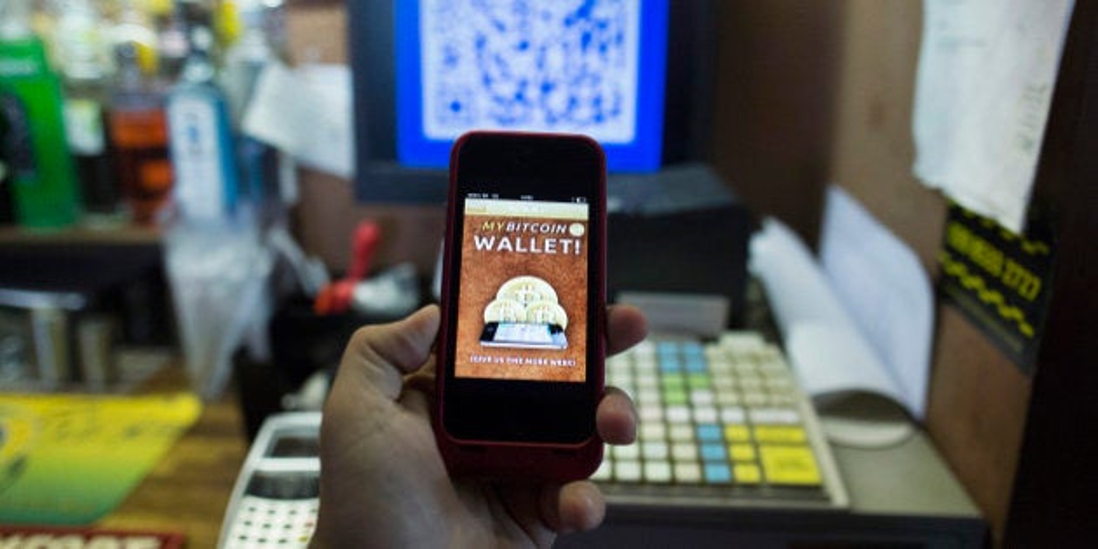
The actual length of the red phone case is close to 13.7 centimetres.
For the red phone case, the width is 6.6 centimetres.
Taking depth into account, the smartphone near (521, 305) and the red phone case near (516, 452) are 5.9 centimetres apart.
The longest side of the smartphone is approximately 14.0 centimetres.
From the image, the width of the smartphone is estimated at 6.6 centimetres.
